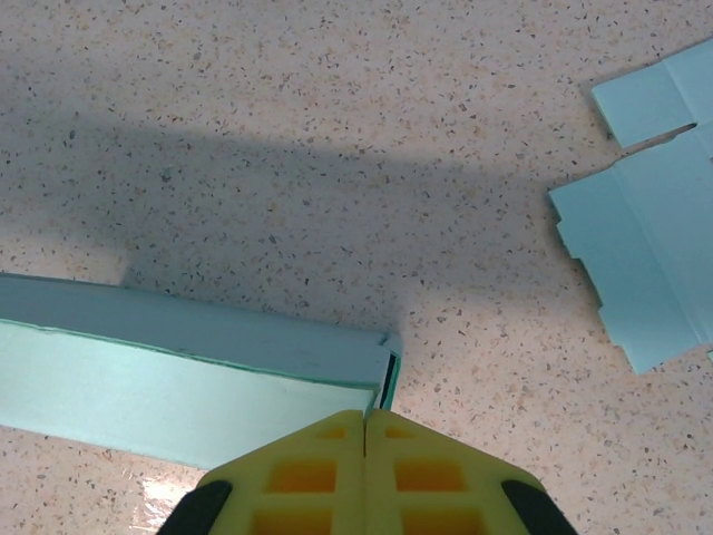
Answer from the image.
- How far away does pixel 597,30 sit from the point where this was shot?
A. 23 centimetres
B. 13 centimetres
- A. 23 centimetres
- What's the distance to pixel 35,254 from the camera position?
A. 7 centimetres
B. 46 centimetres
C. 24 centimetres
D. 13 centimetres
- C. 24 centimetres
- At what distance from the camera does pixel 29,196 appear?
A. 39 centimetres
B. 25 centimetres
- B. 25 centimetres
